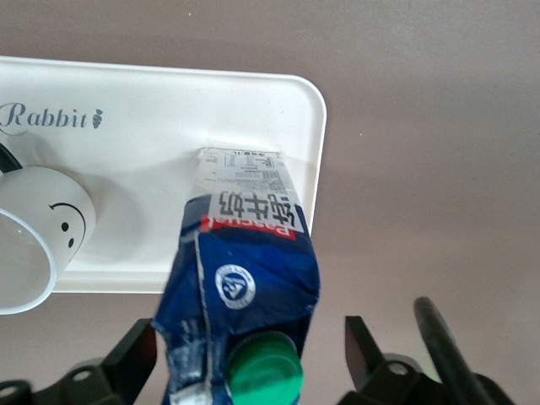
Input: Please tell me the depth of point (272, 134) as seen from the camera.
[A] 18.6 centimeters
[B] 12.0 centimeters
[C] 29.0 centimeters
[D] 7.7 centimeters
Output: C
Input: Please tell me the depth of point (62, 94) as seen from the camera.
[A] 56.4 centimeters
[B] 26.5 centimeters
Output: B
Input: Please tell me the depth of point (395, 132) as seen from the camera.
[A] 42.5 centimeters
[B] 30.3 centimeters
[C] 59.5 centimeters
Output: B
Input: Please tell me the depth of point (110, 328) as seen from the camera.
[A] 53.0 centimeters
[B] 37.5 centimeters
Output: B
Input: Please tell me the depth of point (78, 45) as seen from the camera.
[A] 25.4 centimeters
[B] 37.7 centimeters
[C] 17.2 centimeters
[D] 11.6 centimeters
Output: A
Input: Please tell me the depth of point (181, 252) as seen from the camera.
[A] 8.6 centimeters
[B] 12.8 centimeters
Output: B
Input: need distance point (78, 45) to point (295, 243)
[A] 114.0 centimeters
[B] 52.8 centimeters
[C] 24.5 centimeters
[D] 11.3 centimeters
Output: C
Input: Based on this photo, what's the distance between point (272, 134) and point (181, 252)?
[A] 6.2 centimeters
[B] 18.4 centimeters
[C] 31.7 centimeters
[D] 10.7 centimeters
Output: B
